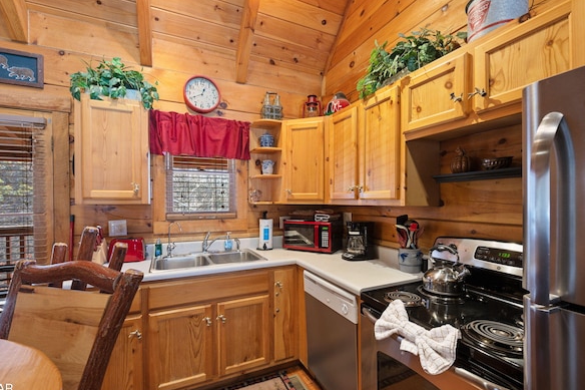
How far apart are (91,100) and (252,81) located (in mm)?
1371

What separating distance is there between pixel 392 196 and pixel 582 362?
1.13m

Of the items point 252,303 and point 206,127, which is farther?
point 206,127

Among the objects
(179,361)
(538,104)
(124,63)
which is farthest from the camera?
(124,63)

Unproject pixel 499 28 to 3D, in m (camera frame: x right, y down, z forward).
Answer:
(0.86, -0.69, 1.18)

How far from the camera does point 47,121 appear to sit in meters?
2.02

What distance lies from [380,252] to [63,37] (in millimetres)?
2930

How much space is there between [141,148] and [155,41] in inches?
40.7

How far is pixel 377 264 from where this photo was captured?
2.05 metres

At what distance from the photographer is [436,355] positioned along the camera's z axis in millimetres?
990

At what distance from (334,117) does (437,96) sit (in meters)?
0.96

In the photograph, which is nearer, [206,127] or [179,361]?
[179,361]

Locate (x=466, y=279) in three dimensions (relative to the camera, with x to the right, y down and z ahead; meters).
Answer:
(0.90, 0.44, 1.46)

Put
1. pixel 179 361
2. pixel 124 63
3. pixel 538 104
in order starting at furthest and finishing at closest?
pixel 124 63 → pixel 179 361 → pixel 538 104

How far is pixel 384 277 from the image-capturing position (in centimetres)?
171

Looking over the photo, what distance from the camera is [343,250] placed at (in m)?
2.52

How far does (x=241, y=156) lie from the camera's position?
2.61 m

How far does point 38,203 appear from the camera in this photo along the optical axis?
198 centimetres

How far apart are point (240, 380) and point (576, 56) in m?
2.52

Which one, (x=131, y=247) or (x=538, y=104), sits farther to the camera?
(x=131, y=247)

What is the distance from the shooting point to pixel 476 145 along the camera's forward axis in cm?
157

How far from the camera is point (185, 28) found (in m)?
2.40

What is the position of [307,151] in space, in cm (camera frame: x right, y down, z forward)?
(13, -38, 244)
